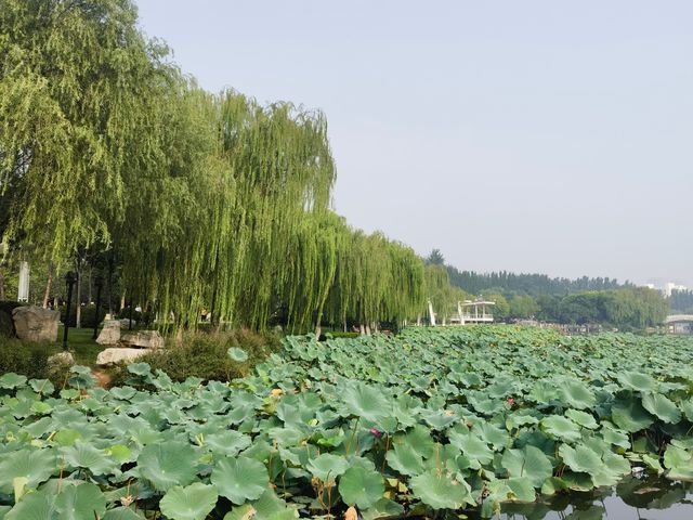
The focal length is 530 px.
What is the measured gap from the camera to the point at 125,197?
885 cm

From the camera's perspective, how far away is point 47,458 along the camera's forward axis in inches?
86.7

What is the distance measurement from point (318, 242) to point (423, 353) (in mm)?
7658

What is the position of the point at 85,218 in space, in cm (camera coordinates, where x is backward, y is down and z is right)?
(-830, -65, -409)

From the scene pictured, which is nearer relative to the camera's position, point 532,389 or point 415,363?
point 532,389

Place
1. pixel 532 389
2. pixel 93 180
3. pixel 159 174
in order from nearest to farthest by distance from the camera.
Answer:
pixel 532 389 < pixel 93 180 < pixel 159 174

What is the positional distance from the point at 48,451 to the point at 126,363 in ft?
20.6

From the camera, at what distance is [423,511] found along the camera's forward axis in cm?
262

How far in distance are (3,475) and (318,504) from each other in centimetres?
131

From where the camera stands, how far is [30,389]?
5.00m

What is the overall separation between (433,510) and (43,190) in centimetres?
760

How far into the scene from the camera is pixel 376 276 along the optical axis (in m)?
21.8

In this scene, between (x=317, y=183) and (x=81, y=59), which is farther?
(x=317, y=183)

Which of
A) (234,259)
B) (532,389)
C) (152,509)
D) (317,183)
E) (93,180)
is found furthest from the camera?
(317,183)

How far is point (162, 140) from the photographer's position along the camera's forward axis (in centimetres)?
968

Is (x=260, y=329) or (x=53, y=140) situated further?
(x=260, y=329)

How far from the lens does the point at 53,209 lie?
790 centimetres

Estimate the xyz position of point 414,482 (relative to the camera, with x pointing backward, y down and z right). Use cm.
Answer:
(-237, 99, 30)

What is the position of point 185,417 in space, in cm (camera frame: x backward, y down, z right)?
(-362, 108, -110)

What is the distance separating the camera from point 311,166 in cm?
1494

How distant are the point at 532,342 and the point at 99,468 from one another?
13.5 m

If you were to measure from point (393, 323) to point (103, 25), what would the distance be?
22849 millimetres

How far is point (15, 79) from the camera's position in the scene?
7.69 meters
